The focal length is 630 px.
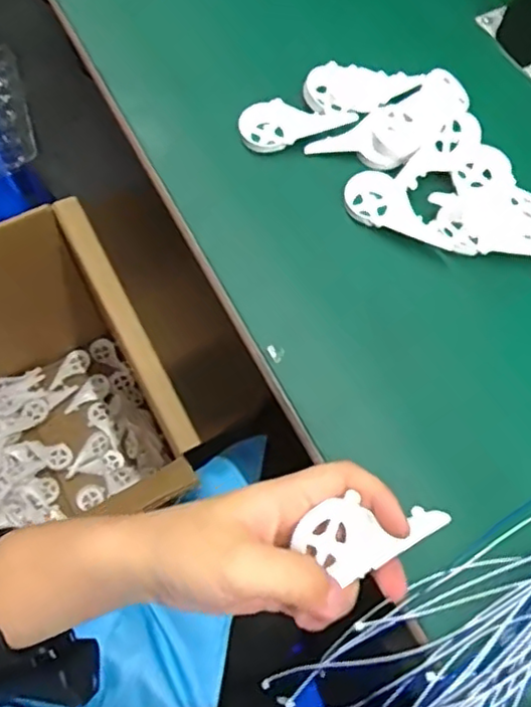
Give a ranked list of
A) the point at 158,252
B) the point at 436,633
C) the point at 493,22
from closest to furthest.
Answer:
the point at 436,633 < the point at 493,22 < the point at 158,252

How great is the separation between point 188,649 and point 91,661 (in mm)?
122

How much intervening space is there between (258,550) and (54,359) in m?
0.968

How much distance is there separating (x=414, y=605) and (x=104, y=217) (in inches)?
23.39

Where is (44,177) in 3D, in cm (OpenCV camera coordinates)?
(-51.4, -41.2, 145.9)

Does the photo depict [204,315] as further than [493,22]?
Yes

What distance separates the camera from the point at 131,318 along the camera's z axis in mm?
1063

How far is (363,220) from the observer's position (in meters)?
0.499

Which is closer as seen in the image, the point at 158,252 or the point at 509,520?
the point at 509,520

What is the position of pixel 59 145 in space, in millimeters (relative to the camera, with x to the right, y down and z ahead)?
(-458, -465, 1387)

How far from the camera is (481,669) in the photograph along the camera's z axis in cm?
37.7

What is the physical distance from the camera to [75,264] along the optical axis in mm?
995

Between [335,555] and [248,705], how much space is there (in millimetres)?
237

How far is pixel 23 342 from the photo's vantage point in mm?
1101

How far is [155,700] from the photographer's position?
0.486 m

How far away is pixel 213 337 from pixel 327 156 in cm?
30.2

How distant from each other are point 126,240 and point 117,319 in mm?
324

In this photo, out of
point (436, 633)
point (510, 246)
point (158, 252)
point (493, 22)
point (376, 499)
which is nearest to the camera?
point (376, 499)

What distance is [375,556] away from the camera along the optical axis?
352 mm

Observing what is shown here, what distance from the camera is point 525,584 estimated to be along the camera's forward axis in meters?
0.393

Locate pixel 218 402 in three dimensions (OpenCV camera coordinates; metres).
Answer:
(-0.054, 0.055, 0.737)

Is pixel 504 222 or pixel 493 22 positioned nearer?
pixel 504 222

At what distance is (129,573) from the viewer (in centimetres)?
33.4
